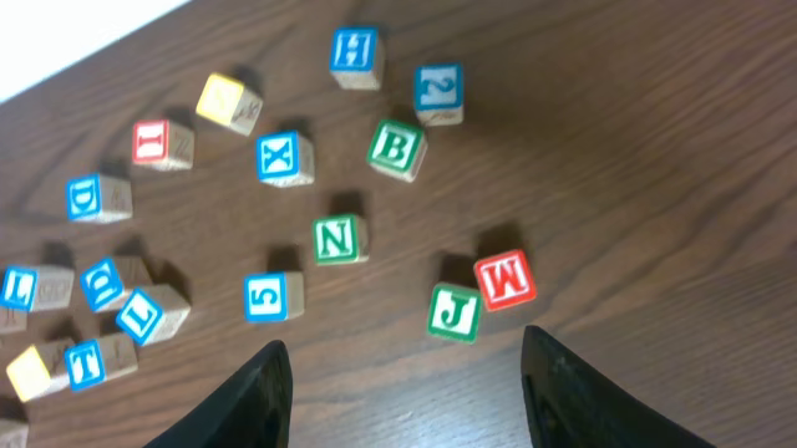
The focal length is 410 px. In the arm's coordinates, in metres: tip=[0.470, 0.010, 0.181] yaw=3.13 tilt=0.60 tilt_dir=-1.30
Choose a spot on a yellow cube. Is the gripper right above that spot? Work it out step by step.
Yellow cube: pixel (37, 368)
Going straight down, the gripper lands at: (443, 315)
Offset right in the image ~ -0.301 m
Offset up in the image ~ -0.047 m
Image right, in the arm's axes = (cos(yaw), sin(yaw)) = (cos(3.13), sin(3.13)) = (-1.000, 0.012)
Image up, in the arm's axes = (-sin(yaw), cos(yaw)) = (-0.012, -1.000)
Move = offset right * image right + offset up * image up = -0.301 * (-1.000, 0.012) + (-0.047) * (-0.012, -1.000) = (0.302, 0.043) m
Goal = tip + move = (0.470, 0.010) + (0.302, 0.043) = (0.772, 0.053) m
Length of the move = sqrt(0.302**2 + 0.043**2) = 0.305 m
Lined up (within 0.02 m)? 0.305 >= 0.02, so no
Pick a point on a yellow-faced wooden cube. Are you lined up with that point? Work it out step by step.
Yellow-faced wooden cube: pixel (231, 105)
Going straight down, the gripper lands at: (443, 315)
Offset right in the image ~ -0.149 m
Offset up in the image ~ 0.144 m
Image right, in the arm's axes = (cos(yaw), sin(yaw)) = (cos(3.13), sin(3.13)) = (-1.000, 0.012)
Image up, in the arm's axes = (-sin(yaw), cos(yaw)) = (-0.012, -1.000)
Move = offset right * image right + offset up * image up = -0.149 * (-1.000, 0.012) + 0.144 * (-0.012, -1.000) = (0.147, -0.146) m
Goal = tip + move = (0.470, 0.010) + (0.147, -0.146) = (0.617, -0.136) m
Length of the move = sqrt(0.147**2 + (-0.146)**2) = 0.207 m
Lined up (within 0.02 m)? 0.207 >= 0.02, so no
